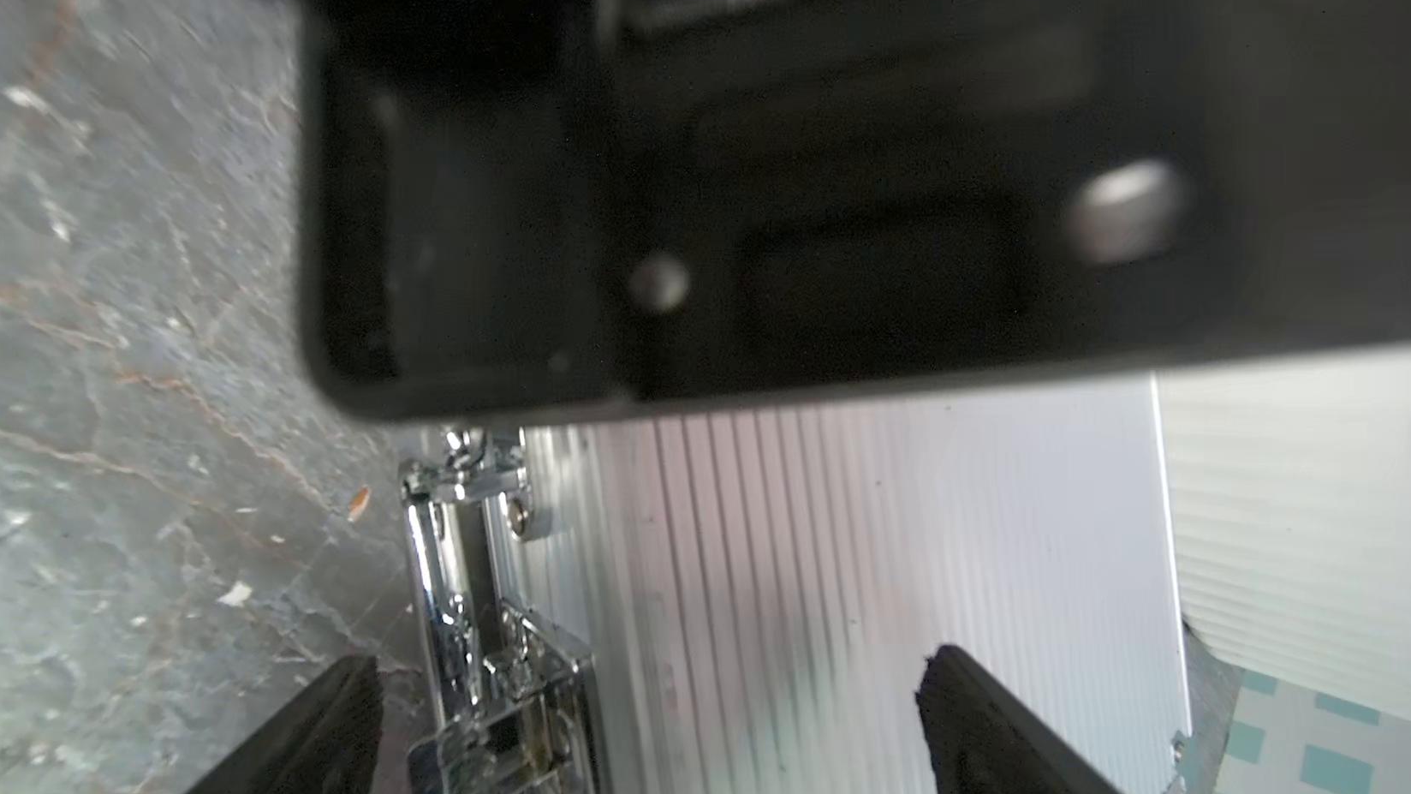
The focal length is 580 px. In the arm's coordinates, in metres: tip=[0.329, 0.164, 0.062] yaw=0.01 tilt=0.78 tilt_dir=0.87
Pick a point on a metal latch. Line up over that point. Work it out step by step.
Metal latch: pixel (510, 671)
Going straight down, the gripper lands at: (646, 704)
Offset right in the image ≈ -0.018 m
Offset up in the image ≈ 0.004 m
Image right, in the arm's axes = (cos(yaw), sin(yaw)) = (cos(0.01), sin(0.01)) = (1.000, 0.010)
Image up, in the arm's axes = (-sin(yaw), cos(yaw)) = (-0.010, 1.000)
Move = offset right · image right + offset up · image up = -0.018 · (1.000, 0.010) + 0.004 · (-0.010, 1.000) = (-0.018, 0.004) m
New position = tip + move = (0.329, 0.164) + (-0.018, 0.004) = (0.311, 0.168) m
Length of the move = √((-0.018)² + 0.004²) = 0.018 m
Lined up to begin with (within 0.02 m)? 0.018 < 0.02, so yes
